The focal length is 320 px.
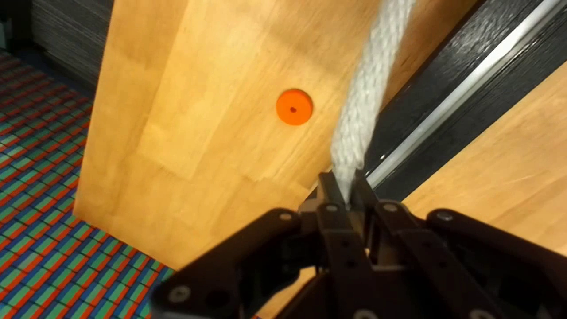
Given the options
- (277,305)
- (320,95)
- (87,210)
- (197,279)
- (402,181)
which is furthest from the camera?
(87,210)

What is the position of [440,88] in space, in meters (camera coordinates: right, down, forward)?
(0.113, -0.053, 0.237)

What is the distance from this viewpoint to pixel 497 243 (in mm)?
105

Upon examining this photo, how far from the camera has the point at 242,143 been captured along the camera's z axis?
0.378 meters

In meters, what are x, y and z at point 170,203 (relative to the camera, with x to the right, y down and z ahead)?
(-0.164, 0.060, 0.466)

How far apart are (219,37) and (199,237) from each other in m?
0.305

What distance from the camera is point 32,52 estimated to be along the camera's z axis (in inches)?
49.41

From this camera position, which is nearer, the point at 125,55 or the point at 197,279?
the point at 197,279

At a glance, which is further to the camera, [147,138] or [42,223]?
[42,223]

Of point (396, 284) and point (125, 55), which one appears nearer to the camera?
point (396, 284)

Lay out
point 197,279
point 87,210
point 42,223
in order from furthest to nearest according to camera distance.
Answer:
point 42,223, point 87,210, point 197,279

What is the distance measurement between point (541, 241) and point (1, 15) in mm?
1506

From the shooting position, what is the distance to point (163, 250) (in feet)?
1.758

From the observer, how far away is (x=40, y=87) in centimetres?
105.4

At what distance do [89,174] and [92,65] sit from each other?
101.9cm

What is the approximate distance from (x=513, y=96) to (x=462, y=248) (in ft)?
0.557

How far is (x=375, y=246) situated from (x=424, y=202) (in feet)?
0.861

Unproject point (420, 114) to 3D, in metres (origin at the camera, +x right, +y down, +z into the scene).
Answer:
(0.104, -0.036, 0.251)

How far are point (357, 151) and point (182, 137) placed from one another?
0.967 feet

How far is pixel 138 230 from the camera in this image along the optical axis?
52.0cm

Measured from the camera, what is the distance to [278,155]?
1.232 feet

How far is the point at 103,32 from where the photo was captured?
1.195 meters

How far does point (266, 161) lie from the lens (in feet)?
1.259
